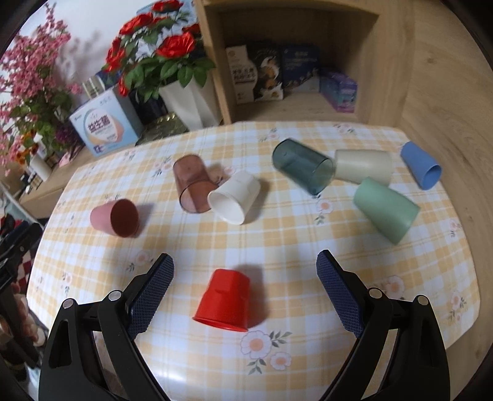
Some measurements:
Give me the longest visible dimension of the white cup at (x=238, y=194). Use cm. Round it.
Judging from the image, the white cup at (x=238, y=194) is about 8 cm long.
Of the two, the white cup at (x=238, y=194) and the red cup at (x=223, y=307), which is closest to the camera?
Of the white cup at (x=238, y=194) and the red cup at (x=223, y=307), the lower depth value goes to the red cup.
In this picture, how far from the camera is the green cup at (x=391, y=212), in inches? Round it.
The green cup at (x=391, y=212) lies at roughly 8 in from the camera.
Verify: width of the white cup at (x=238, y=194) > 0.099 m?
No
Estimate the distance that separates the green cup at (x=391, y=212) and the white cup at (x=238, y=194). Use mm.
The distance separating the green cup at (x=391, y=212) and the white cup at (x=238, y=194) is roughly 225 mm.
